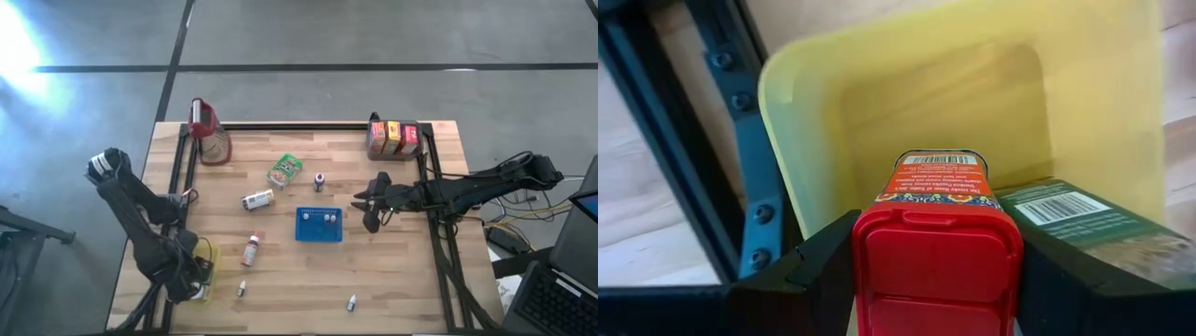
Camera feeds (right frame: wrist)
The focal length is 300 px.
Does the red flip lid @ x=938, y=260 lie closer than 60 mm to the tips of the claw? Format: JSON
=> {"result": true}
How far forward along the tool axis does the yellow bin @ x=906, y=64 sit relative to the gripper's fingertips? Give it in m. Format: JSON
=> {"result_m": 0.074}
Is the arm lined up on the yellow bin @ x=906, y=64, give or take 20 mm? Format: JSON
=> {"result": false}
